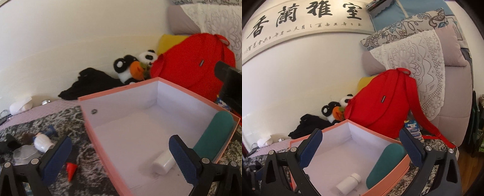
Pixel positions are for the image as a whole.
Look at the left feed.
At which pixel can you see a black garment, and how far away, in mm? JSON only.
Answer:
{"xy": [91, 85], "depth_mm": 625}

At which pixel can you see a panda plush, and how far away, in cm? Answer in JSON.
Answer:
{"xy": [134, 67], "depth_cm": 55.8}

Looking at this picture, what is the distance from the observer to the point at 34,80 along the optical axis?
54.4 cm

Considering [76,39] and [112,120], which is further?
[76,39]

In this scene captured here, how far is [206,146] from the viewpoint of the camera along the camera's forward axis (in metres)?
0.178

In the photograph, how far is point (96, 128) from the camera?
0.360 metres

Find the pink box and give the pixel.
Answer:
(105, 152)

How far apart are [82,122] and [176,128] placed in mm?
345

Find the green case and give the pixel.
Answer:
(215, 136)

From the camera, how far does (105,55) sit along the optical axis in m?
0.656

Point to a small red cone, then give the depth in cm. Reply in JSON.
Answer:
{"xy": [71, 169], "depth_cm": 20.9}

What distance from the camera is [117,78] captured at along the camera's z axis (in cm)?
74.6

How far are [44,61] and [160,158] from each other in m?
0.742

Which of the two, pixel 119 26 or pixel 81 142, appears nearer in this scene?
pixel 81 142

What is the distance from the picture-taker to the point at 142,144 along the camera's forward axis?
11.41 inches

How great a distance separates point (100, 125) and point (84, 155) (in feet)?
0.420

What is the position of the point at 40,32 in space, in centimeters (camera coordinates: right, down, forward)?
(-48.7, -40.2, 43.7)

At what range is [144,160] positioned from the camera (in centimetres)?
24.4

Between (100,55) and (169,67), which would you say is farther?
(100,55)

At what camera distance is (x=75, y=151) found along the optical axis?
0.279 m

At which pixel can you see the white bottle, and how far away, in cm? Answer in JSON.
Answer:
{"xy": [163, 163], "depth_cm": 19.9}

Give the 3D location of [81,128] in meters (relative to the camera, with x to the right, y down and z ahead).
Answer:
(-0.142, 0.111, 0.365)

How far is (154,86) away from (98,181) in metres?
0.374
